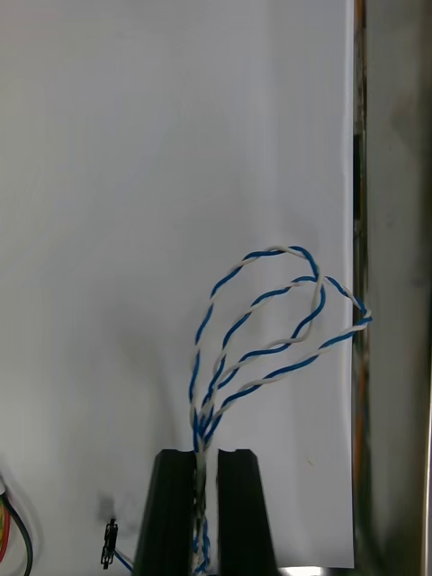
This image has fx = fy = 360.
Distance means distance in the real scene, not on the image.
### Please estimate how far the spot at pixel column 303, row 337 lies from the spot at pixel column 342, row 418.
39 millimetres

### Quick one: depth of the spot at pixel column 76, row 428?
132 millimetres

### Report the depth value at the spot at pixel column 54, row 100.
109 millimetres

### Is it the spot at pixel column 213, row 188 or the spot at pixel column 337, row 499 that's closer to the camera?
the spot at pixel column 213, row 188

